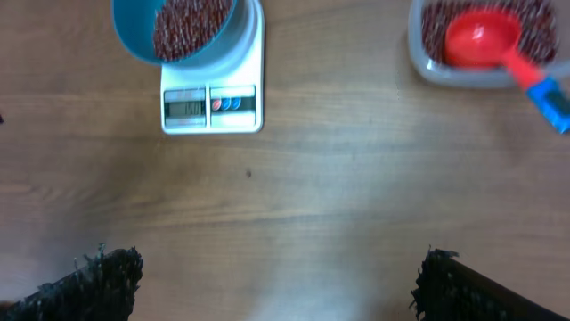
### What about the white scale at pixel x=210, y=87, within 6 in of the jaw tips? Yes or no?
No

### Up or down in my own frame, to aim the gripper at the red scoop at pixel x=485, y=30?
Up

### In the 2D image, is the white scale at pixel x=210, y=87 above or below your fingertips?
Above

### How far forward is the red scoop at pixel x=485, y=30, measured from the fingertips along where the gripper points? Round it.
26 cm

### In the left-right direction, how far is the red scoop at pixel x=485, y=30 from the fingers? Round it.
Right: 21 cm

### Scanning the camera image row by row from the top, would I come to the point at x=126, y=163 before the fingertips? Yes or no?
Yes

